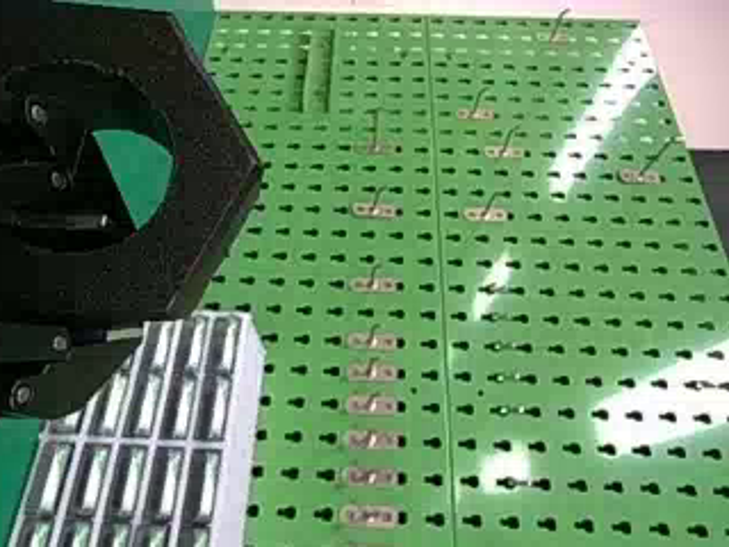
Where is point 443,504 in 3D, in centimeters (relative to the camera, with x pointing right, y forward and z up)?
(10.5, 66.3, -31.2)

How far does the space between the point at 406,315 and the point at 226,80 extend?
653 mm

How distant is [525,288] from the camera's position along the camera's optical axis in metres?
0.827

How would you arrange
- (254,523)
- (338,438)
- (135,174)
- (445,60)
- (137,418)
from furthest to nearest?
(445,60) → (135,174) → (338,438) → (254,523) → (137,418)

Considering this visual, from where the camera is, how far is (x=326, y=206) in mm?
893

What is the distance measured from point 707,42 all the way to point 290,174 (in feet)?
3.842

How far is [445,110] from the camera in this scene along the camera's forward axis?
1.017 meters

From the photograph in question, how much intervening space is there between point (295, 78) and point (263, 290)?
51.1 cm

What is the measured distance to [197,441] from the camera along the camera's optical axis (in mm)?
546

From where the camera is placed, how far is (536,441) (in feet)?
2.327

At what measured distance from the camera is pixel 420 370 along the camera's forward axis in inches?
29.61

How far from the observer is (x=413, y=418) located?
717 mm

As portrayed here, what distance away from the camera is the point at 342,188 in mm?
925

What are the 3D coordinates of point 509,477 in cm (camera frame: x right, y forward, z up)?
(19.9, 68.6, -28.3)

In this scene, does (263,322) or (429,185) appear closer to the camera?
(263,322)

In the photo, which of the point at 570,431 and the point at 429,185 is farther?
the point at 429,185

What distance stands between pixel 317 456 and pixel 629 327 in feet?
1.739
